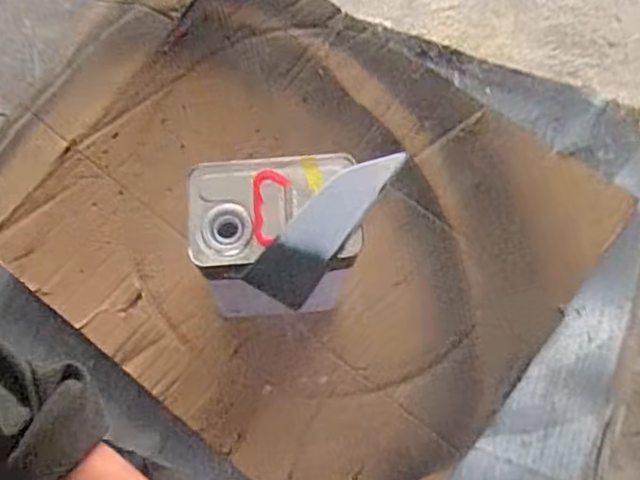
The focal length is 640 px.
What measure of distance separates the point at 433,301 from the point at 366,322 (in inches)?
3.80

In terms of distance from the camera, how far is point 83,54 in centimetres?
111.0

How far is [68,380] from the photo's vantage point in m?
0.36

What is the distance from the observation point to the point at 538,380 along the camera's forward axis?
33.03 inches

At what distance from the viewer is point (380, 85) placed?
0.96 m

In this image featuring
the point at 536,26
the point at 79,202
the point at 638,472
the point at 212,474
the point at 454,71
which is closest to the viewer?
the point at 212,474

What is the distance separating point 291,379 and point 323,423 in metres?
0.07

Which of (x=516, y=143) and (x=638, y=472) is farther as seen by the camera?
(x=638, y=472)

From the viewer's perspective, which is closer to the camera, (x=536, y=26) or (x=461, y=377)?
(x=461, y=377)

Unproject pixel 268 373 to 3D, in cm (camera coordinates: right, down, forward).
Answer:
(-6.8, 17.4, 82.5)

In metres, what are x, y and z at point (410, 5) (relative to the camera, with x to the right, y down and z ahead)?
(0.272, -0.712, 1.953)

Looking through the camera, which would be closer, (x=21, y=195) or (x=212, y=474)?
(x=212, y=474)

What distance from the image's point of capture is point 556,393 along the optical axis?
0.83 m

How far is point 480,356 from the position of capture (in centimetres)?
85.2

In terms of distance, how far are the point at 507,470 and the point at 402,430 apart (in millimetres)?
136

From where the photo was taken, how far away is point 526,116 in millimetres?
953

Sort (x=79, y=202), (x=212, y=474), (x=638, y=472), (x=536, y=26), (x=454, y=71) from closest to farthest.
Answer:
(x=212, y=474)
(x=79, y=202)
(x=454, y=71)
(x=638, y=472)
(x=536, y=26)

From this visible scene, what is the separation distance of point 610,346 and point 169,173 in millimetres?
642

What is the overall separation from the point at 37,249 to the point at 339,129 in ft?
1.49

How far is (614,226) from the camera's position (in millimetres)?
900

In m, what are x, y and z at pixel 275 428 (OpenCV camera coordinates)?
(-0.057, 0.240, 0.807)

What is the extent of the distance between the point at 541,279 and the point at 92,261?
61.3 centimetres

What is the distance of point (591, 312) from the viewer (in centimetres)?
87.0
